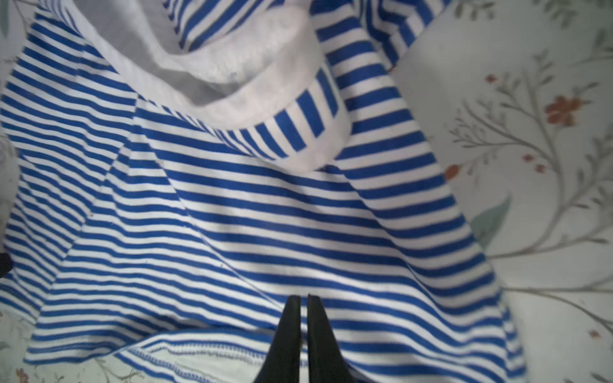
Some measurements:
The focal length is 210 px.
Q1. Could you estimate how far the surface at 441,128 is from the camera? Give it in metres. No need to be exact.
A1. 0.11 m

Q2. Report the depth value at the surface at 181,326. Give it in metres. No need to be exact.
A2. 0.16 m

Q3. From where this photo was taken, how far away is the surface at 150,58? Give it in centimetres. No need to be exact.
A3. 10 cm

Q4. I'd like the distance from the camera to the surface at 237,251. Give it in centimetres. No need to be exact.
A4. 13 cm

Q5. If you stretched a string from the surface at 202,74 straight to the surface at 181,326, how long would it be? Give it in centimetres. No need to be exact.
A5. 16 cm

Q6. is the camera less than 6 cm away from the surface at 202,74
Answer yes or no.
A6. No

